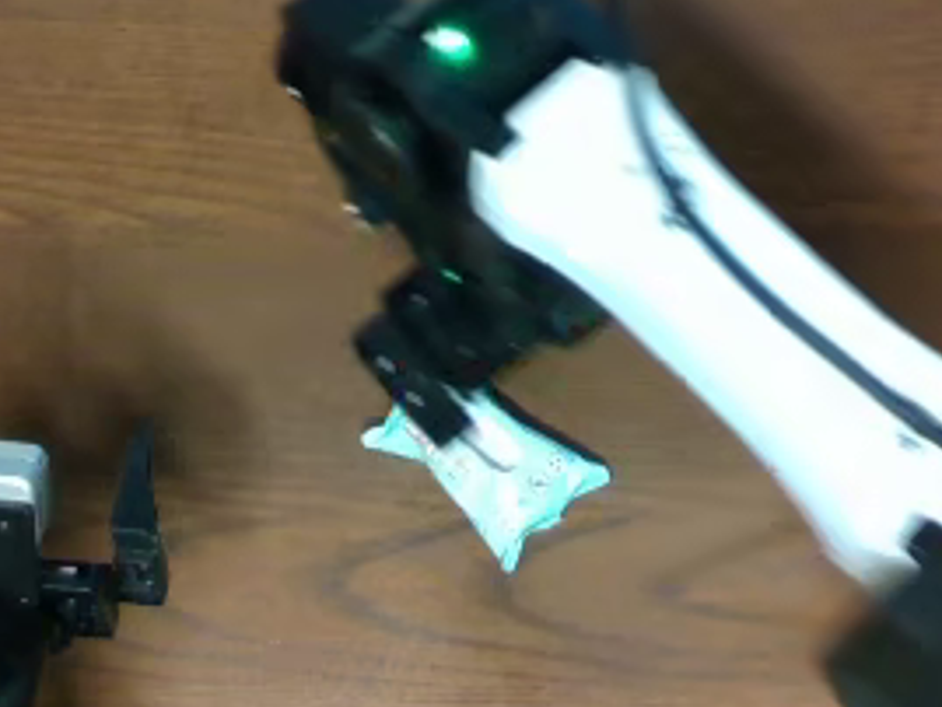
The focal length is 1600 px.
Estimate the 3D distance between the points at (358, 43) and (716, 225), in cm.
17.3
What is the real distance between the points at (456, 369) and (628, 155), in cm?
18.9
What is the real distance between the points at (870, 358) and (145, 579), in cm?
37.3
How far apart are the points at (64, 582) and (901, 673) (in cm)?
36.4
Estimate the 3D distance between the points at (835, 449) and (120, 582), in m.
0.38
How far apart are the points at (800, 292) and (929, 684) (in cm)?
12.2
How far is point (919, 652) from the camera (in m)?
0.46
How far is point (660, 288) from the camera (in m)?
0.50
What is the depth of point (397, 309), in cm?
69.3
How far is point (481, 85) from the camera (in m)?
0.52
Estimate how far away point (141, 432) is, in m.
0.75
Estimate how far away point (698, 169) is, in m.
0.51
